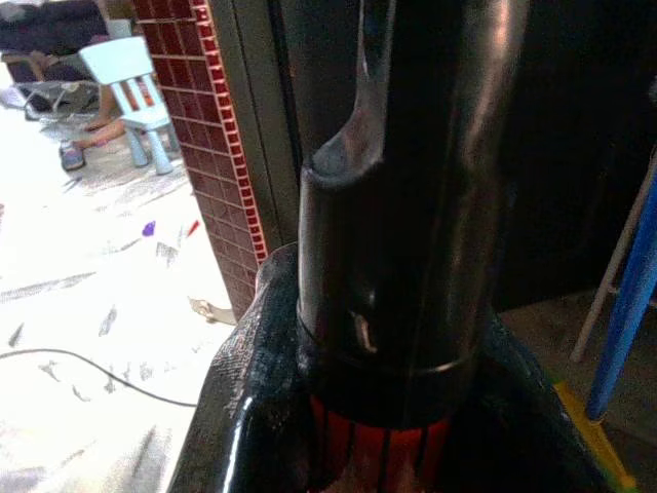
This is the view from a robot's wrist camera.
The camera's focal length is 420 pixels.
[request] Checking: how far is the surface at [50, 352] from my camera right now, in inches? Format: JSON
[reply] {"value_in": 47.5}
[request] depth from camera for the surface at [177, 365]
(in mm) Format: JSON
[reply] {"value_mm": 1121}
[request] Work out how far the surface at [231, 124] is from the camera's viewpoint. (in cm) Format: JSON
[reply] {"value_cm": 67.0}
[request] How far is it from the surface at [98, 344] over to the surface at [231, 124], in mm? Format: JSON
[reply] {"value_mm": 906}
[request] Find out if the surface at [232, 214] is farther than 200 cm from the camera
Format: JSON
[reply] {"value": false}
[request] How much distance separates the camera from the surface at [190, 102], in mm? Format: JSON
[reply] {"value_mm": 694}
